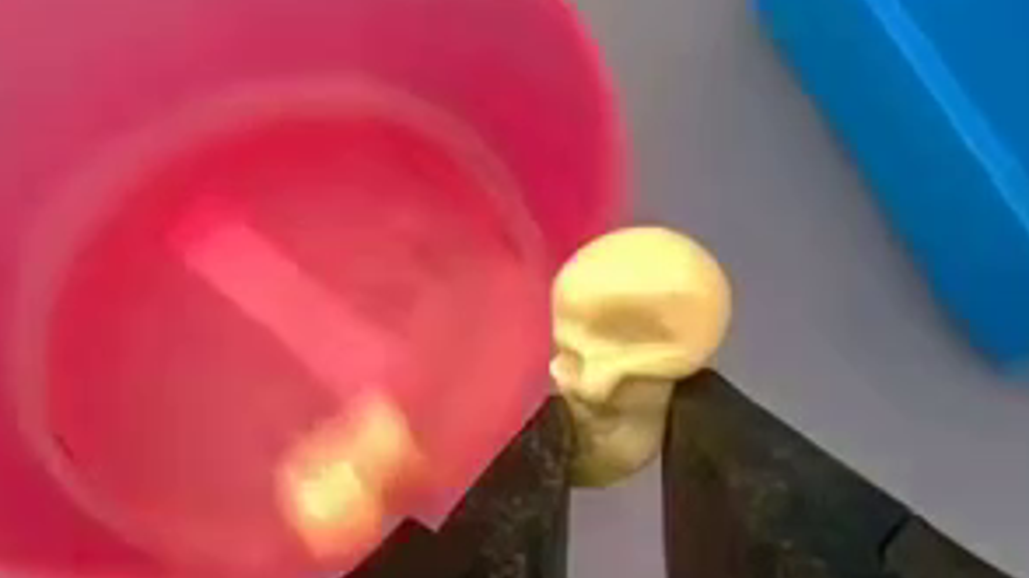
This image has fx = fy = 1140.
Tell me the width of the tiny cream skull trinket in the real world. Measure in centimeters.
Maybe 1.5 cm.
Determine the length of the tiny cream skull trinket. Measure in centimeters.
About 2.1 cm, I think.
